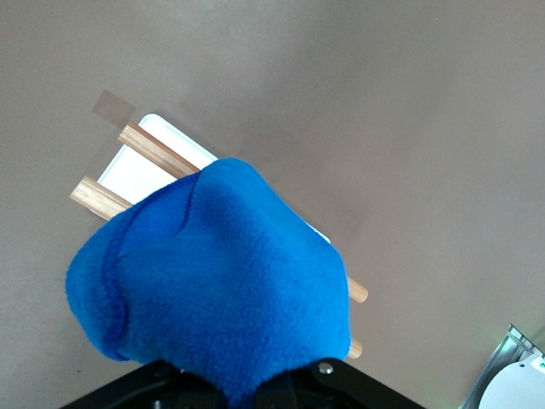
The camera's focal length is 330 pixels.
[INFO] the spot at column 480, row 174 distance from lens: 46.4 cm
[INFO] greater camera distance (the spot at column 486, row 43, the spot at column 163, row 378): The spot at column 486, row 43
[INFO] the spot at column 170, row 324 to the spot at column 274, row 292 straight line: 3.6 cm
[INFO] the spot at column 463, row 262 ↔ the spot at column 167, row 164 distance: 44.6 cm
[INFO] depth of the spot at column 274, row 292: 11.4 cm
